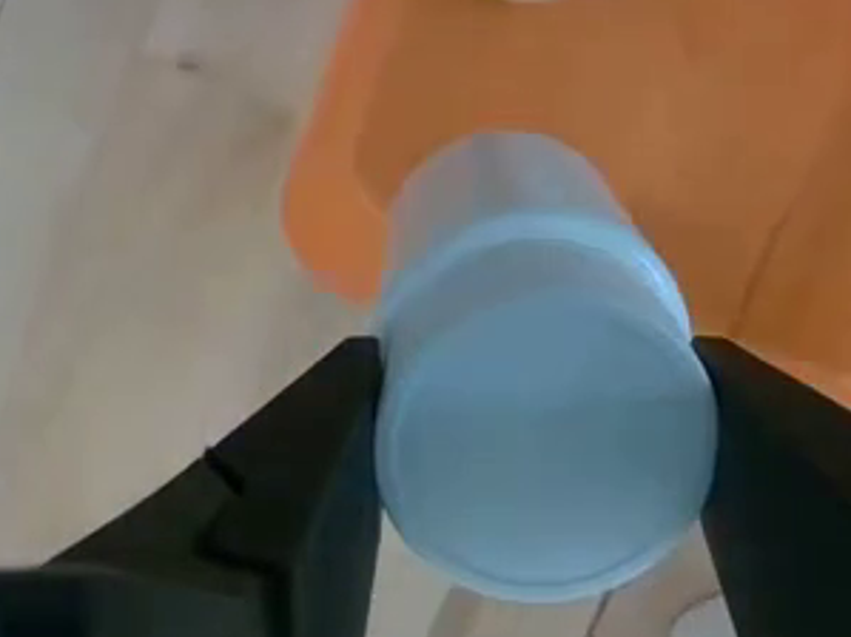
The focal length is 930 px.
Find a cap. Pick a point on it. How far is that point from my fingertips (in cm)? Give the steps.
Where the fingertips would meet: pixel (556, 392), depth ≈ 10.9 cm
Cap: pixel (542, 339), depth ≈ 9.1 cm
Forward = object depth − fingertip depth = 9.1 − 10.9 = -1.8 cm
Right of the fingertips ≈ -0.3 cm
Down from the fingertips ≈ -0.8 cm
Distance = √(forward² + right² + down²) = √((-1.8)² + (-0.3)² + (-0.8)²) = 2.0 cm
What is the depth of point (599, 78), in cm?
24.6
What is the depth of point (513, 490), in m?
0.09
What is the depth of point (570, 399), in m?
0.09
